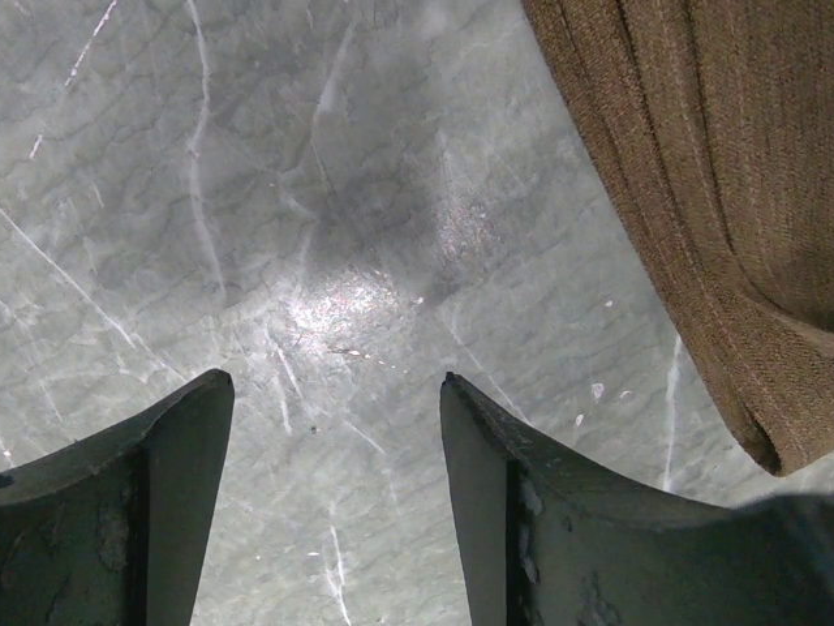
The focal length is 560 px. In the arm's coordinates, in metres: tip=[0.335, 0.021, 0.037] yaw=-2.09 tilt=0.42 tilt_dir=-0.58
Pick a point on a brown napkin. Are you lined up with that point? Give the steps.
Brown napkin: at (739, 103)
Spot straight below the gripper: (335, 331)
Gap right in the picture ≈ 0.105 m
Gap up in the picture ≈ 0.068 m
Picture right, in the arm's axes = (cos(yaw), sin(yaw)) = (cos(-2.09), sin(-2.09)) = (-0.496, -0.868)
Picture up, in the arm's axes = (-sin(yaw), cos(yaw)) = (0.868, -0.496)
Move = gap right · picture right + gap up · picture up = 0.105 · (-0.496, -0.868) + 0.068 · (0.868, -0.496) = (0.007, -0.125) m
Goal = tip + move = (0.335, 0.021) + (0.007, -0.125) = (0.342, -0.104) m
Distance to move = √(0.007² + (-0.125)²) = 0.125 m
Lined up (within 0.02 m)? 0.125 ≥ 0.02, so no
